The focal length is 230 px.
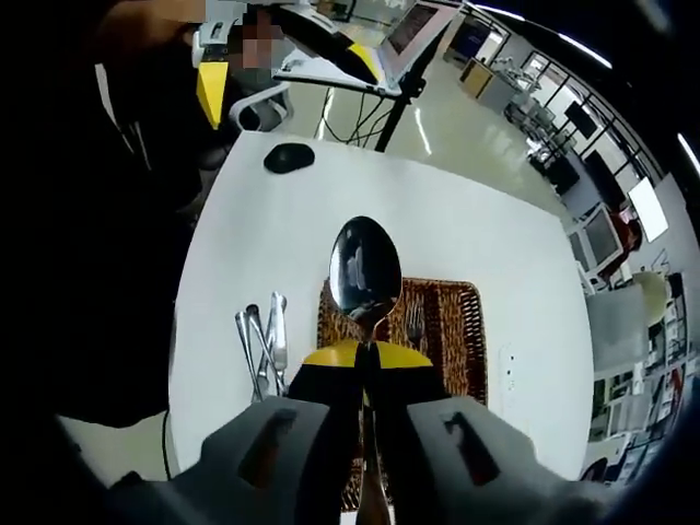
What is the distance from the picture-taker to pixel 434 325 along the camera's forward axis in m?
0.33

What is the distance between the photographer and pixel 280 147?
403mm

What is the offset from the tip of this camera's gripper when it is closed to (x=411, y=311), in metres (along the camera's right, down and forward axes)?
(0.068, 0.049, 0.225)

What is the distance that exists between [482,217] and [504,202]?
15.3 centimetres

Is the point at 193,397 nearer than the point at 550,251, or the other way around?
the point at 193,397

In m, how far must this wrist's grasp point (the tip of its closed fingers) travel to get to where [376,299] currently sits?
0.03

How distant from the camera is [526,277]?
0.49m

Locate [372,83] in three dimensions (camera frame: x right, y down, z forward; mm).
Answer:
(10, -162, 191)

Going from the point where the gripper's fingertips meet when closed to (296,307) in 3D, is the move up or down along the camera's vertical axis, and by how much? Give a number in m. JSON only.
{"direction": "down", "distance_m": 0.033}

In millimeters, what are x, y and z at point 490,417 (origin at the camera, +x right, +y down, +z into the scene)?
(39, 53, 48)

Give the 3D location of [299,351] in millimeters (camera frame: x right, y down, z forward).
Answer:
(-86, 145, 285)

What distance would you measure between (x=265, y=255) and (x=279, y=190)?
0.13 m

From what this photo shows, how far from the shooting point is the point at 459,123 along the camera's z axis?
101.47 inches

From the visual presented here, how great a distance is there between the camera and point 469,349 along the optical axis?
1.096 ft

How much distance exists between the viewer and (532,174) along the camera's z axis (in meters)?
2.78

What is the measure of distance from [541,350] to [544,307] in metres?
0.12

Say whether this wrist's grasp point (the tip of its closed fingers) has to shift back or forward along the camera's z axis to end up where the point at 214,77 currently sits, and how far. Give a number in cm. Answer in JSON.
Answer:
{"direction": "back", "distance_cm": 3.3}

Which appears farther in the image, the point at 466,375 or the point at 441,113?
the point at 441,113

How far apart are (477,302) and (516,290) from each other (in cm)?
20.8

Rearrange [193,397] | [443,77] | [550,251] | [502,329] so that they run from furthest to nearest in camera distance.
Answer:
[443,77], [550,251], [502,329], [193,397]

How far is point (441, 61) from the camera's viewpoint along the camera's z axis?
4.33 meters

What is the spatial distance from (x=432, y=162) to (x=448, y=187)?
151.6 centimetres

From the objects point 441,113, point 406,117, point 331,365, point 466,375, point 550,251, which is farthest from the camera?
point 441,113

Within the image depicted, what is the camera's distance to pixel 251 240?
0.34m

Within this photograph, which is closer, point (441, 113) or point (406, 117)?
point (406, 117)

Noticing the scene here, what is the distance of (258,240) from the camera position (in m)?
0.34

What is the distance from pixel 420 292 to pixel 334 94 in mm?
2311
